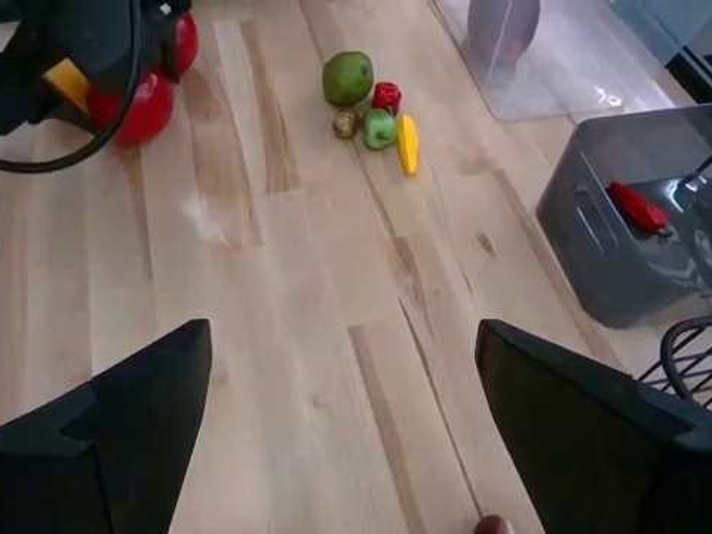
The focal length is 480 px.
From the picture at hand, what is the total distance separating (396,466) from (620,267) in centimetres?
19.3

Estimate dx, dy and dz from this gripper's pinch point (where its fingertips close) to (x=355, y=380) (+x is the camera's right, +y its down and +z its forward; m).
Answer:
(-0.001, 0.059, 0.221)

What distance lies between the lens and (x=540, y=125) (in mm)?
471

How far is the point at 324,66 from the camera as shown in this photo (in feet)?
1.43

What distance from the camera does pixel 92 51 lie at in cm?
26.1

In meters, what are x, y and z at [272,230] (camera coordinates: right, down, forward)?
(-0.067, -0.029, 0.382)

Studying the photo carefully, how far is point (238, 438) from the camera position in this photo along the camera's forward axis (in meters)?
0.30

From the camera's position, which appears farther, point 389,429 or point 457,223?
point 457,223

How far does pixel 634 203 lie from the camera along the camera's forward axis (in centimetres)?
41.3

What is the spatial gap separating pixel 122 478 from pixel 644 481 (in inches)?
2.71

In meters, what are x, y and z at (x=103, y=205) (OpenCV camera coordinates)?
(-0.206, -0.050, 0.374)

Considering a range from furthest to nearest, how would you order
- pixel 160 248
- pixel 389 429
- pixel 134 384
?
1. pixel 160 248
2. pixel 389 429
3. pixel 134 384

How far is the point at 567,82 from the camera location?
0.50m

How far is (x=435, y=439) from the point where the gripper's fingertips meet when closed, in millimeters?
234

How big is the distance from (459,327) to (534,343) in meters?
0.27

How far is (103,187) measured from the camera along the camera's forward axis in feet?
1.26

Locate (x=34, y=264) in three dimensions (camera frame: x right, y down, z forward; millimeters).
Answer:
(-243, -2, 342)

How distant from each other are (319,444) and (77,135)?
0.34 metres

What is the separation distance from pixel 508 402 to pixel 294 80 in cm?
43.4

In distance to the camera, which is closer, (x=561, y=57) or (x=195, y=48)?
(x=195, y=48)

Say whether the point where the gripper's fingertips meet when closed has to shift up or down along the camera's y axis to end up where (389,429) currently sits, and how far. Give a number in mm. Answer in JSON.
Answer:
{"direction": "down", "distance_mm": 88}

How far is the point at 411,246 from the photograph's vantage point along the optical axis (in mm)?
388

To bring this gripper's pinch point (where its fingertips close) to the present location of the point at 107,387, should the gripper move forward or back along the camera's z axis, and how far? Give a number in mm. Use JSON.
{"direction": "back", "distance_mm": 41}

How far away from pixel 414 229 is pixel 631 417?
0.33 meters

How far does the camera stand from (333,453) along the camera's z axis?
306mm

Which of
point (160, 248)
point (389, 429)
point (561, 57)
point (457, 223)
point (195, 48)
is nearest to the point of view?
point (389, 429)

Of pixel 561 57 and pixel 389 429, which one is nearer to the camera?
pixel 389 429
